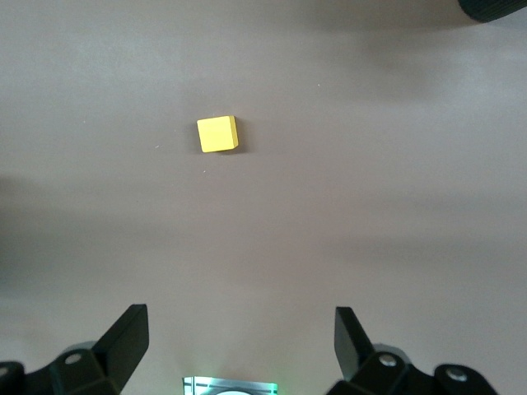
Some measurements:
### What depth does the camera see the block at?
Options: 47.5 cm | 15.2 cm | 84.1 cm | 26.9 cm
47.5 cm

### What's the grasp width for the block?
Options: 5.8 cm | 12.0 cm
5.8 cm

